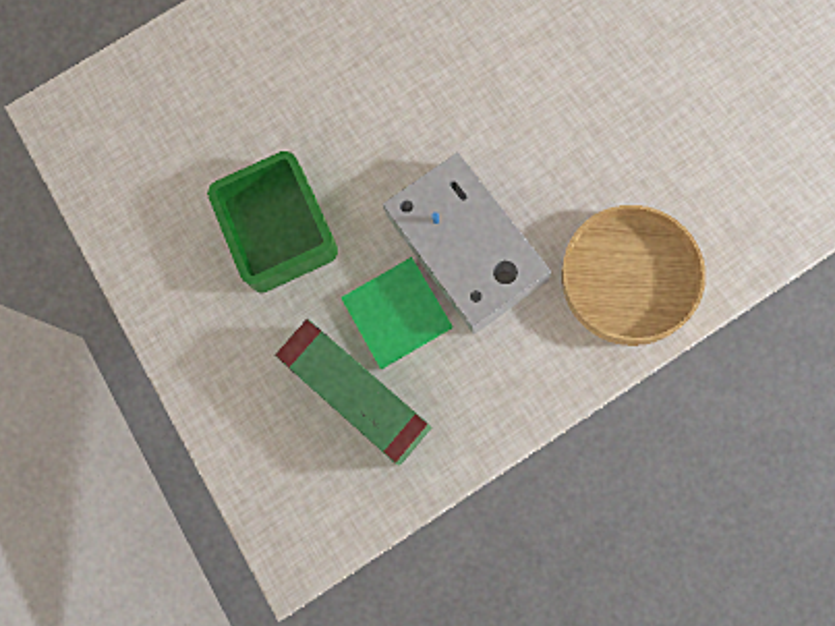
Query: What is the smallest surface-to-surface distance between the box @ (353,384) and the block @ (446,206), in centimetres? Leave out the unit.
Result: 8.1
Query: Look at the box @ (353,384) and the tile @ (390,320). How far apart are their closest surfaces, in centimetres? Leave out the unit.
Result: 0.9
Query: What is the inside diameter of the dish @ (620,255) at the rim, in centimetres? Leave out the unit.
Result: 10.9
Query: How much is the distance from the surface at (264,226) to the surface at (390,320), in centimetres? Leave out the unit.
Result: 14.3
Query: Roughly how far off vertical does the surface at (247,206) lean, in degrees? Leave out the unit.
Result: 89
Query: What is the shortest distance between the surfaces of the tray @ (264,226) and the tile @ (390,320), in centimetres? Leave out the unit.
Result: 3.4
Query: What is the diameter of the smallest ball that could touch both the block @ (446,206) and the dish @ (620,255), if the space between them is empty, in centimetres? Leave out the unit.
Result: 1.0
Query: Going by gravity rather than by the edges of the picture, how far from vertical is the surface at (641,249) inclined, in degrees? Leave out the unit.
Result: 90
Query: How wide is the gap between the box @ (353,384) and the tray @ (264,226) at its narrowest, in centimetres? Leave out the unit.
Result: 4.8
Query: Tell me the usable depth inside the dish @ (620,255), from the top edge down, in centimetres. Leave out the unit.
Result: 2.0
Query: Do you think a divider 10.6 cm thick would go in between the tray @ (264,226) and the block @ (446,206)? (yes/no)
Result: No.
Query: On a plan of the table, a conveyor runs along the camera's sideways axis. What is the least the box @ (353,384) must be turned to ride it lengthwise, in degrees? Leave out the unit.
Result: 41
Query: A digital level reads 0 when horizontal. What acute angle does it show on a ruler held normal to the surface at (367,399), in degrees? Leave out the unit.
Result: 90
